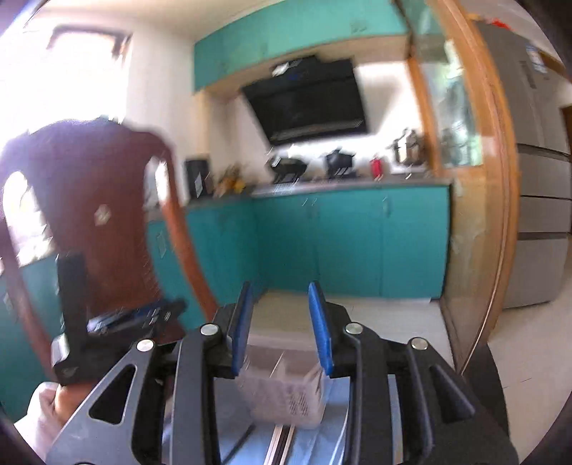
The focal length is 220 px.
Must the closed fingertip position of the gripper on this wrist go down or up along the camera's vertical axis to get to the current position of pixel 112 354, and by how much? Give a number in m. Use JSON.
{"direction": "down", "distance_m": 0.078}

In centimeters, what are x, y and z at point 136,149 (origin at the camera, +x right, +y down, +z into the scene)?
(-29.9, -17.0, 35.4)

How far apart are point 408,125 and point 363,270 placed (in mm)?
1177

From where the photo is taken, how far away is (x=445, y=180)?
0.959m

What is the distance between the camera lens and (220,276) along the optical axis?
1.203m

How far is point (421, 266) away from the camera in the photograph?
3.736 feet

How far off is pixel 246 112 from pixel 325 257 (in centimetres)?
152.9

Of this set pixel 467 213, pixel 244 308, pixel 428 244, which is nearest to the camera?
pixel 244 308

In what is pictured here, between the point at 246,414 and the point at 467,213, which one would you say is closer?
the point at 246,414

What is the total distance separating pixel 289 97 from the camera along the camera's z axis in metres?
1.428

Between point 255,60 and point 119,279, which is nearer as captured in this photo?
point 119,279

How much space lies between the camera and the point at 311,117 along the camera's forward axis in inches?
60.10

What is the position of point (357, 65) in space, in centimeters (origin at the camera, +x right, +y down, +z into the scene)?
(62.3, -138.9, 137.1)

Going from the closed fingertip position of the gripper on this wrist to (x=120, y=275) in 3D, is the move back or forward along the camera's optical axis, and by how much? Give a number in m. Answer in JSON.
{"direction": "forward", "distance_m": 0.163}

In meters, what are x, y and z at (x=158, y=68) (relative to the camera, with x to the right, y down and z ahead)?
(-0.988, -1.304, 1.167)

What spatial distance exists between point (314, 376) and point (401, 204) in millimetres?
1130

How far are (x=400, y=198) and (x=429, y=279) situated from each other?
551 mm

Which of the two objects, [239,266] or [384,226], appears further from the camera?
[239,266]

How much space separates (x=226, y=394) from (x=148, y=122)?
161.1 cm

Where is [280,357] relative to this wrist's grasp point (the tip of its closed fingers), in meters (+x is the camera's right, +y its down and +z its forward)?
(-0.005, 0.169, 0.188)

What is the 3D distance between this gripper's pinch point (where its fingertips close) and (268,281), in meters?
1.522

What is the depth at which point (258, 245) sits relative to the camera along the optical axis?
5.135 ft

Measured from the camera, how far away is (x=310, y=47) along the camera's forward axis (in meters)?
1.119

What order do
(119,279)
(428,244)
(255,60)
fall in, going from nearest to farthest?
(119,279) → (428,244) → (255,60)

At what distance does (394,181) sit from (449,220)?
1.362ft

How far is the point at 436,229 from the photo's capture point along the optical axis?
105.1cm

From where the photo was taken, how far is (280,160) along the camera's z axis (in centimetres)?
144.1
